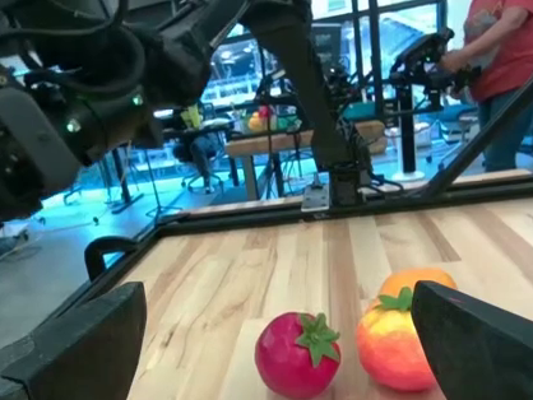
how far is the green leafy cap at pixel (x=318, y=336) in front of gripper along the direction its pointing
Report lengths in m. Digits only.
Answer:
0.179
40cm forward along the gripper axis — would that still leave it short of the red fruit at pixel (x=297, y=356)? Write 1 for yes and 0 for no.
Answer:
0
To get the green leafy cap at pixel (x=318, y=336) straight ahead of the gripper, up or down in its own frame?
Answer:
down
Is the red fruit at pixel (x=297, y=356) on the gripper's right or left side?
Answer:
right
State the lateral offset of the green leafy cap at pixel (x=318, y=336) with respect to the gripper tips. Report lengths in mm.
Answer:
49 right
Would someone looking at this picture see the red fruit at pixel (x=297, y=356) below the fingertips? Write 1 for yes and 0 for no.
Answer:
1
